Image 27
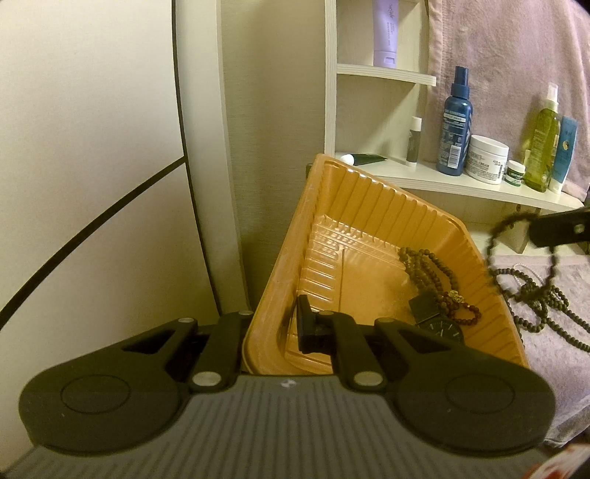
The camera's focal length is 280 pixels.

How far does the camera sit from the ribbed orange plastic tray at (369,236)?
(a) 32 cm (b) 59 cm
a
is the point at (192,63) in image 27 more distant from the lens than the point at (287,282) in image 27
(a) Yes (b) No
a
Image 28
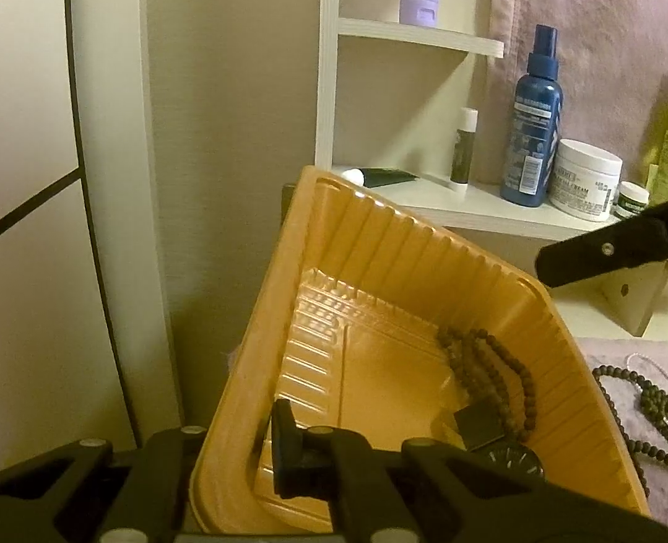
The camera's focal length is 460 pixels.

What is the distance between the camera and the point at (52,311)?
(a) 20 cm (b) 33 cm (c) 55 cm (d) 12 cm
b
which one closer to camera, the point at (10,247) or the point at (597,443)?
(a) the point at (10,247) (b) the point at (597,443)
b
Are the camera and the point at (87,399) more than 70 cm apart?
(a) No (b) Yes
a
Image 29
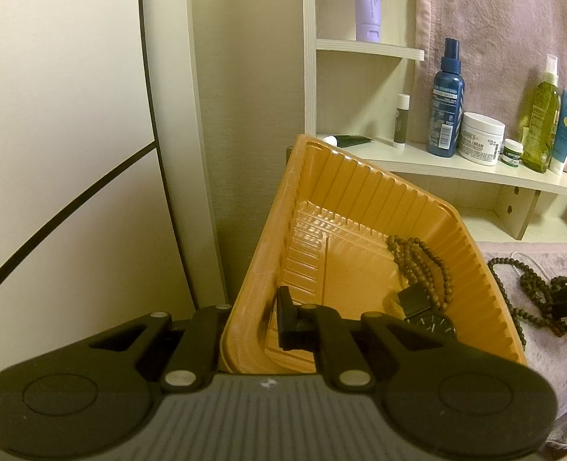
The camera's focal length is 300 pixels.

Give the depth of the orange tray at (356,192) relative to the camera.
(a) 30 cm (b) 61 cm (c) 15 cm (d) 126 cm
a
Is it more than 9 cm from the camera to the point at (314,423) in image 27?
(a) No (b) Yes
a
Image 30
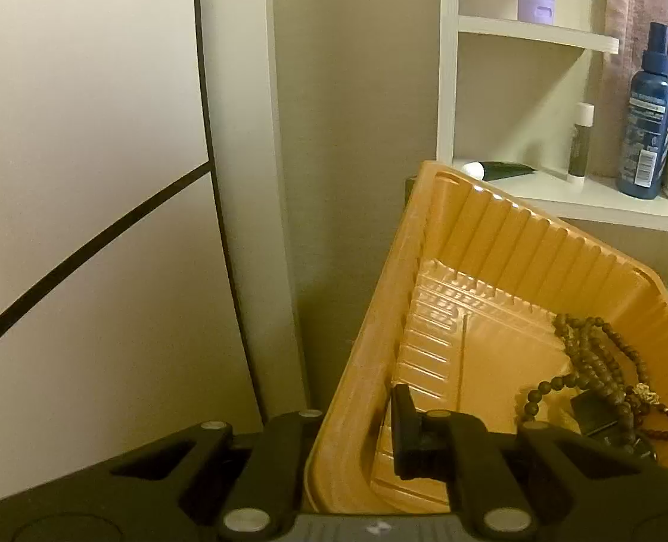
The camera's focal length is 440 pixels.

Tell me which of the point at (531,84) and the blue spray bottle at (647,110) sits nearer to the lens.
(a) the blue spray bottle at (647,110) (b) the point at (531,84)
a
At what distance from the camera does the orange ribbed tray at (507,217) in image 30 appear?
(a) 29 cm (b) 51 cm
a
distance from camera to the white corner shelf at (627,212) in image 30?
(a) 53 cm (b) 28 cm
b
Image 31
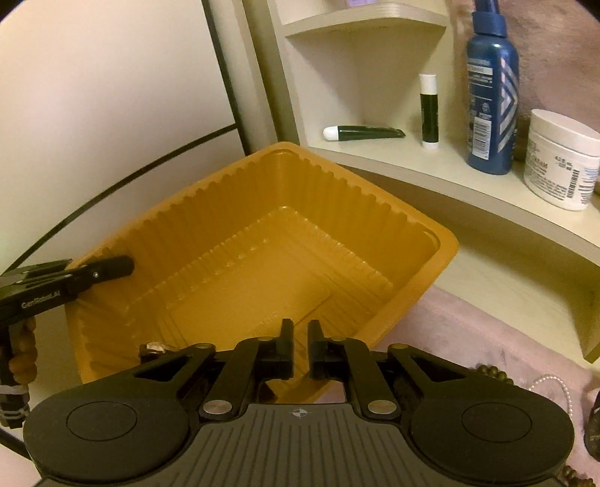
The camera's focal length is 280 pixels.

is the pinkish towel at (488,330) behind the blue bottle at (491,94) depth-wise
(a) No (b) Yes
b
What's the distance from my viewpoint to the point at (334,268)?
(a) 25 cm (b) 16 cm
a
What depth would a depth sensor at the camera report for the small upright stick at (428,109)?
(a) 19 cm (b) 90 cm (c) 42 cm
a
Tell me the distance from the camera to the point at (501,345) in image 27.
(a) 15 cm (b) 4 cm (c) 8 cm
a
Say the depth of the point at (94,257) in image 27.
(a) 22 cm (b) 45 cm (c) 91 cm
a
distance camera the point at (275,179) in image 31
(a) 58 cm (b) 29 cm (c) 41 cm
b
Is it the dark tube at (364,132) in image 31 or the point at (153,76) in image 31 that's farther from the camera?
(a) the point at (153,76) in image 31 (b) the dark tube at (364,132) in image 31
a
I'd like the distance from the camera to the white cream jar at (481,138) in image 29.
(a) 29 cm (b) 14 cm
a
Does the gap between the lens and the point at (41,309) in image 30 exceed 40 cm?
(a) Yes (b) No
b
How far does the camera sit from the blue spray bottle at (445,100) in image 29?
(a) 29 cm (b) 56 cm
a
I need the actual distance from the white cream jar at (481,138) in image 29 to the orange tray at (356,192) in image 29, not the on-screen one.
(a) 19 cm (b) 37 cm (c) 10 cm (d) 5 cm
a
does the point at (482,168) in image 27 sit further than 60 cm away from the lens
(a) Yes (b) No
b
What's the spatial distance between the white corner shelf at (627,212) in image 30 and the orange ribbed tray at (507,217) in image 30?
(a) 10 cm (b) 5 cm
a
